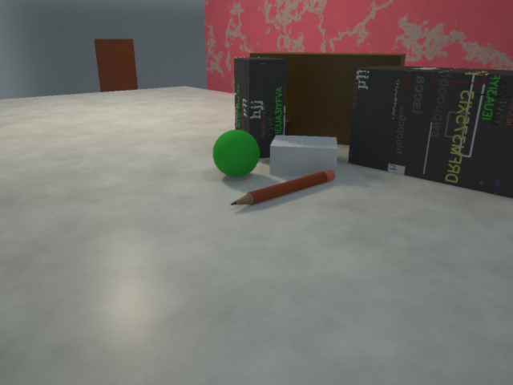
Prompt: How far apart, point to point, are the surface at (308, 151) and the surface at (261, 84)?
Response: ~11.4 centimeters

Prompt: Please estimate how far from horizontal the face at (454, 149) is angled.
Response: ~90 deg

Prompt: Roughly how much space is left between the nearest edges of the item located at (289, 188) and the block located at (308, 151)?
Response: ~0.4 centimeters

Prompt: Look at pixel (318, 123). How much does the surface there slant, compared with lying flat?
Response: ~90 deg

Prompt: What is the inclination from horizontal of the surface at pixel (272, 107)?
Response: ~90 deg

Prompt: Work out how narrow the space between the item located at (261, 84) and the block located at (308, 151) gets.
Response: ~1.7 centimeters

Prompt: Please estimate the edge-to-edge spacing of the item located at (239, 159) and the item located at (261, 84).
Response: ~4.4 centimeters

